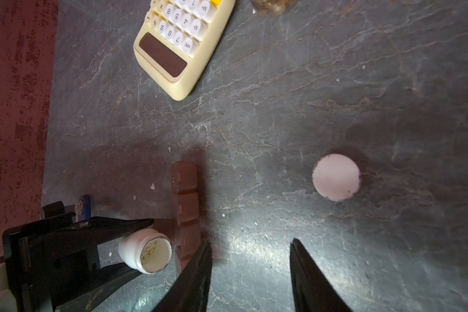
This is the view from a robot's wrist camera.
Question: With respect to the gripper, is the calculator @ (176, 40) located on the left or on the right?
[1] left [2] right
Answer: [1] left

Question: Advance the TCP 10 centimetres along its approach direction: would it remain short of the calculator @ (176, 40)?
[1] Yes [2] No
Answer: [1] Yes

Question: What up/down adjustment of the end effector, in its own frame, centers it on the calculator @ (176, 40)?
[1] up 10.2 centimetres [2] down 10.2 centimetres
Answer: [1] up 10.2 centimetres

